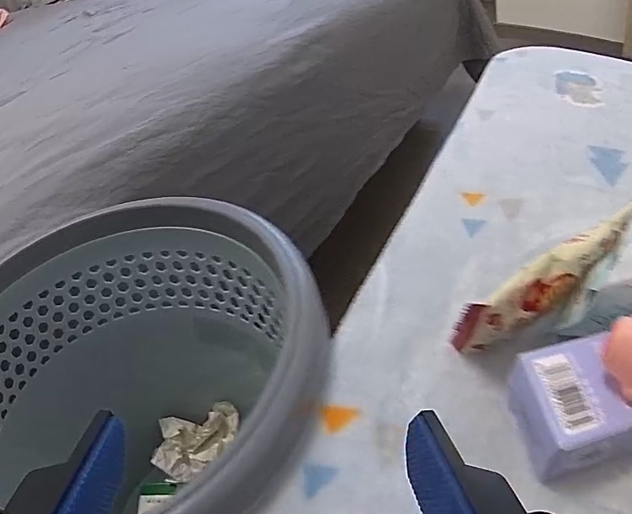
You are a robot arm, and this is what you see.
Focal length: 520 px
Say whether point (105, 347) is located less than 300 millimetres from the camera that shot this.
No.
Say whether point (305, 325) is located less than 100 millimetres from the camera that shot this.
No.
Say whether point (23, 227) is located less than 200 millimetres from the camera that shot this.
No.
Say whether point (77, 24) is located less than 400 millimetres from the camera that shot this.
No.
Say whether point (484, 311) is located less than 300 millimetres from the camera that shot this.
Yes.
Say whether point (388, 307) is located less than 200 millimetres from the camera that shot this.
No.
